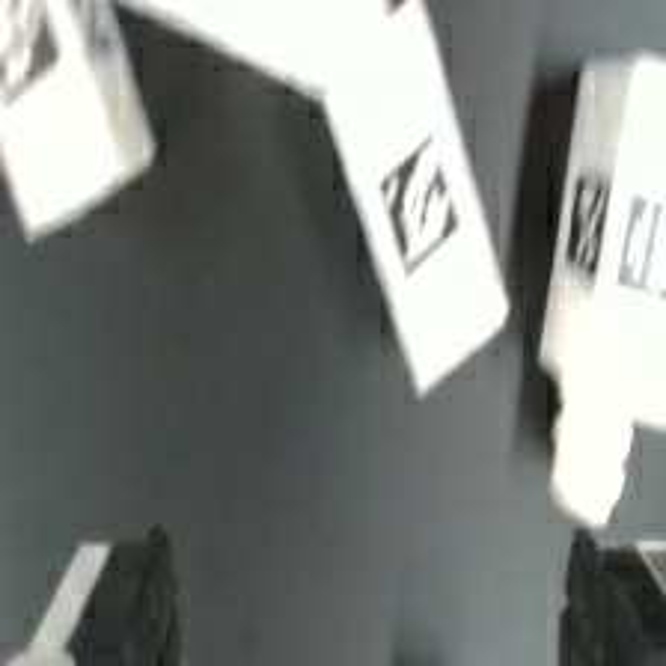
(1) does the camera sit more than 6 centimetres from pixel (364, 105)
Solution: yep
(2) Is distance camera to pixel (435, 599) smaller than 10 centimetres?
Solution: nope
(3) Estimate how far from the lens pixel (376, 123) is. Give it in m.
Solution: Maybe 0.14 metres.
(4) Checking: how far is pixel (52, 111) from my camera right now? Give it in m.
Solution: About 0.13 metres.
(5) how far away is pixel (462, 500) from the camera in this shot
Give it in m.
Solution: Maybe 0.19 metres.
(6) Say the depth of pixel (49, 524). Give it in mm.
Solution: Maybe 181 millimetres.
